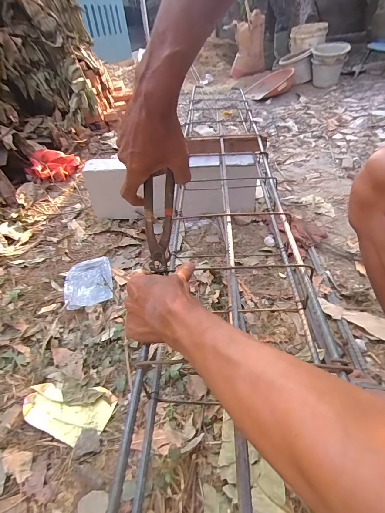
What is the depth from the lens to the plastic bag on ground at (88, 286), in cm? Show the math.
Edges: (88, 260), (88, 306)
Actual span across the line of sight ≈ 13.7 cm
Span in the image = 306 − 260 = 46 px
Focal length ≈ 290 px
Depth = focal length × actual span / span in the image = 290 × 13.7 / 46 = 86.4 cm
